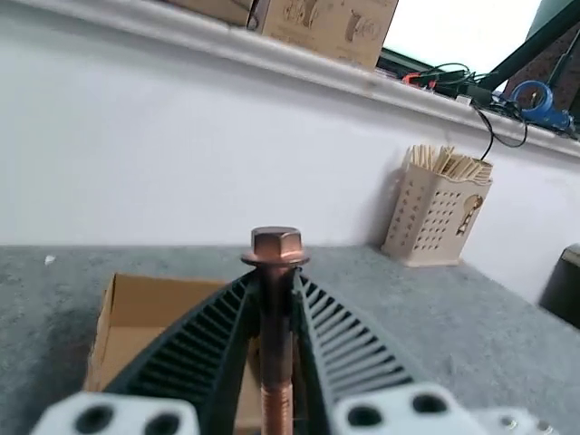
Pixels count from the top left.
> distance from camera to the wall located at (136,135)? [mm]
435 mm
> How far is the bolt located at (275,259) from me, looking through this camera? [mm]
123 mm
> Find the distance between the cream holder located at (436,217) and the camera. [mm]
638 mm
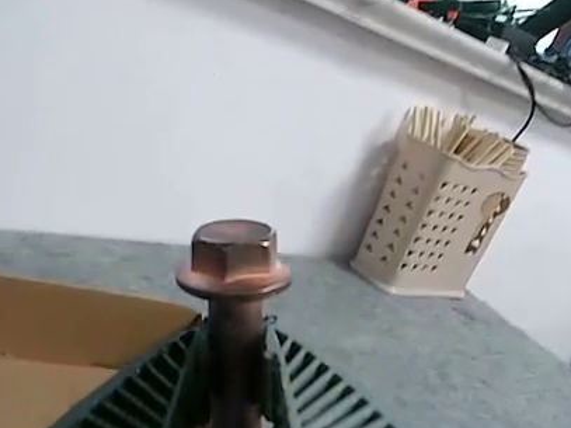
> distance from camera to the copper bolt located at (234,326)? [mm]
119 mm
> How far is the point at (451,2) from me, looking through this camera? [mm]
671 mm
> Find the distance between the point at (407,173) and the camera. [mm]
650 mm
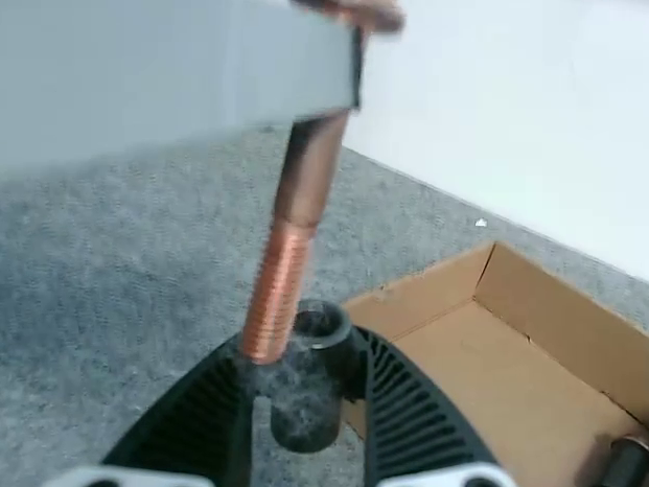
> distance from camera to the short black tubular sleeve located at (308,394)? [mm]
105 mm
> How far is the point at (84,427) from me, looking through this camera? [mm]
225 mm
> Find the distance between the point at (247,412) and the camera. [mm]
97 mm
